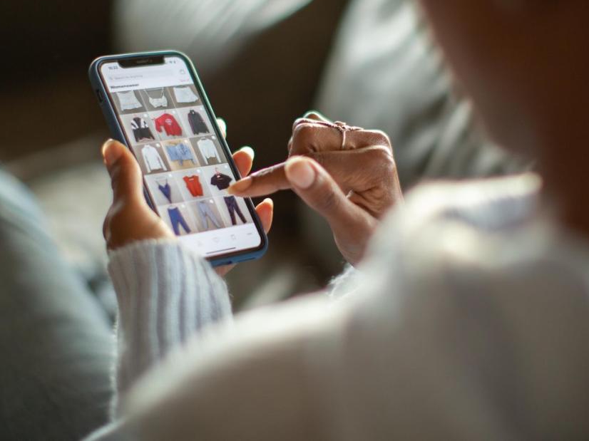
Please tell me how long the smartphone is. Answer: approximately 5.7 inches
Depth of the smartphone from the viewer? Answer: approximately 28.6 inches
